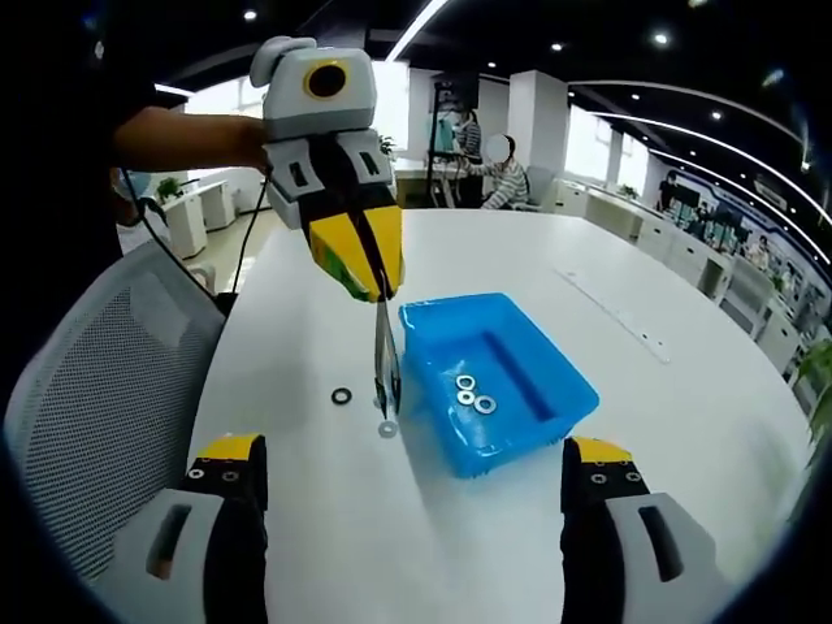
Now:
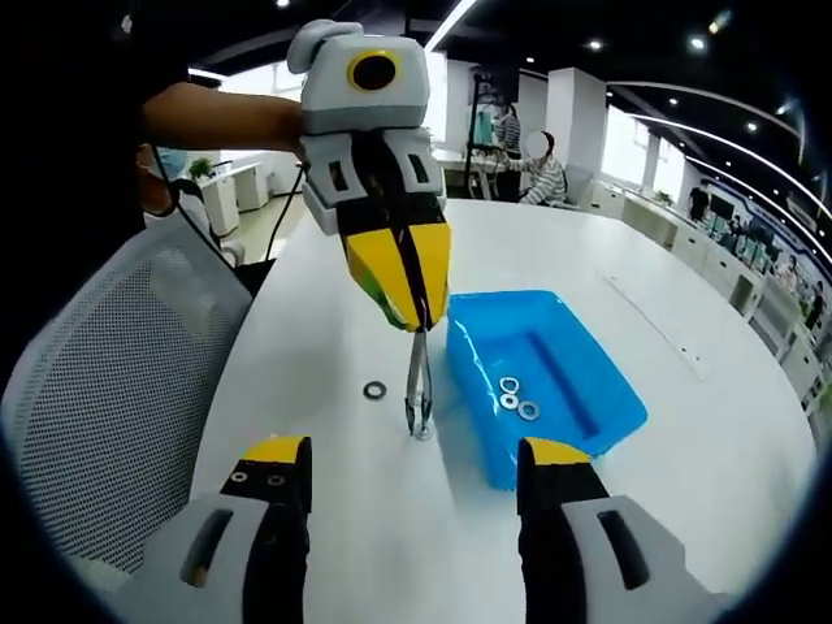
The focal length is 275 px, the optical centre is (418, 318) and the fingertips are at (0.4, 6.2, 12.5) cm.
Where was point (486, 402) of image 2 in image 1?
[443, 399]
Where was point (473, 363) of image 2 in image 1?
[431, 365]
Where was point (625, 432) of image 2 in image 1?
[578, 417]
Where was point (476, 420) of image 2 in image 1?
[435, 416]
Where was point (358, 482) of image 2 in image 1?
[331, 481]
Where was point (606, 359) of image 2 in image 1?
[557, 353]
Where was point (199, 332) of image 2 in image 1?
[177, 353]
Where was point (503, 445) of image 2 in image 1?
[460, 438]
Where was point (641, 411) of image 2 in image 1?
[593, 397]
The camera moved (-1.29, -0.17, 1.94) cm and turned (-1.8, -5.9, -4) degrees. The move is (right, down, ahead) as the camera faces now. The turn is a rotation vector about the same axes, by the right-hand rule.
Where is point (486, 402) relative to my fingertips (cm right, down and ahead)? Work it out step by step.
Same point in image 1: (443, 399)
Lens distortion: too large to triangulate
Depth by eye ~ 16.7 cm
Right of the camera ~ 4.4 cm
Down from the camera ~ 5.4 cm
From the fingertips = (right, down, depth) - fingertips = (4.4, 5.4, 16.7) - (0.4, 6.2, 12.5) = (4.0, -0.8, 4.2) cm
Between the fingers? no
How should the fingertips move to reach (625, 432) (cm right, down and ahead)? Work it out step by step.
Same point in image 1: (578, 417)
Lens distortion: too large to triangulate
Depth by eye ~ 13.2 cm
Right of the camera ~ 13.8 cm
Down from the camera ~ 7.6 cm
From the fingertips = (right, down, depth) - fingertips = (13.8, 7.6, 13.2) - (0.4, 6.2, 12.5) = (13.4, 1.4, 0.7) cm
Between the fingers? no
